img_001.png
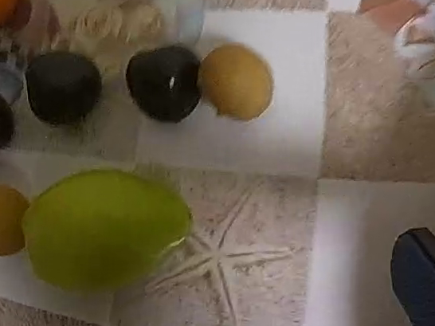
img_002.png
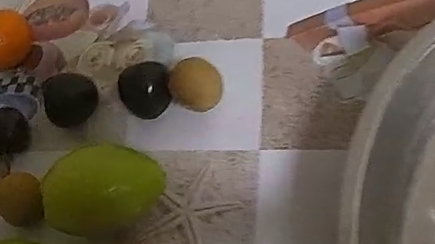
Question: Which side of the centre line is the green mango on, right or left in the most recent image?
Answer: left

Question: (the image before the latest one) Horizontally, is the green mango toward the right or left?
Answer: left

